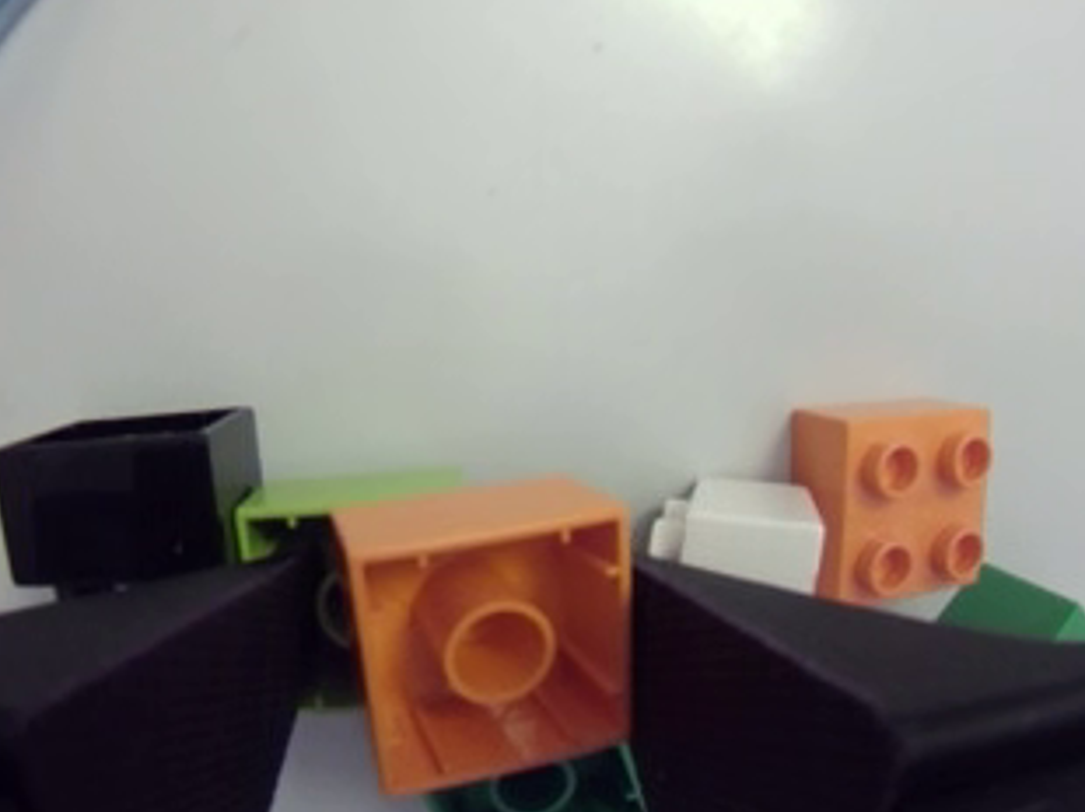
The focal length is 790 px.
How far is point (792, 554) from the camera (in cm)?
9.9
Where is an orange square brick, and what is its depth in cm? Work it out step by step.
Position in the image: (484, 568)
Opposite edges: (363, 653), (628, 606)
Size in the image = sqrt((628 - 363)^2 + (653 - 606)^2) = 269 px
Real size ≈ 3.1 cm
Depth = focal length * real size / size in the image = 790 * 3.1 / 269 = 9.1 cm
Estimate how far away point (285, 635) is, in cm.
8.9
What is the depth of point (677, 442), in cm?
12.9
